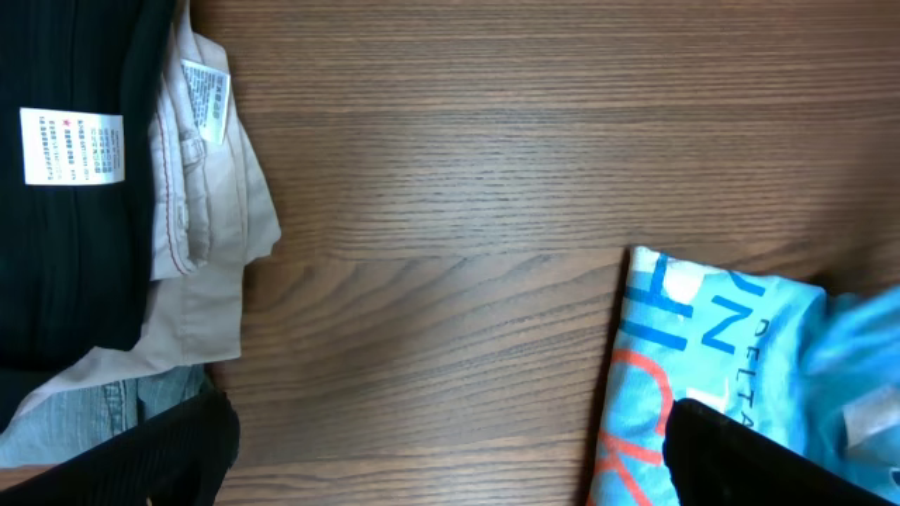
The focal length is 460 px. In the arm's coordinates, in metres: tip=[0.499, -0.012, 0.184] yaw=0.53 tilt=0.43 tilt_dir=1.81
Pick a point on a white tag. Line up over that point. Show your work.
White tag: at (73, 141)
Where the gripper would land: (408, 296)
Gap right in the image ≈ -0.125 m
Gap up in the image ≈ 0.070 m
Image right, in the arm's axes = (cos(yaw), sin(yaw)) = (cos(0.53), sin(0.53)) = (0.863, 0.506)
Image up, in the arm's axes = (-sin(yaw), cos(yaw)) = (-0.506, 0.863)
Move = gap right × image right + gap up × image up = -0.125 × (0.863, 0.506) + 0.070 × (-0.506, 0.863) = (-0.143, -0.003) m
New position = tip + move = (0.499, -0.012) + (-0.143, -0.003) = (0.356, -0.015) m
Distance to move = √((-0.143)² + (-0.003)²) = 0.143 m
Already lined up (within 0.02 m)? 0.143 ≥ 0.02, so no
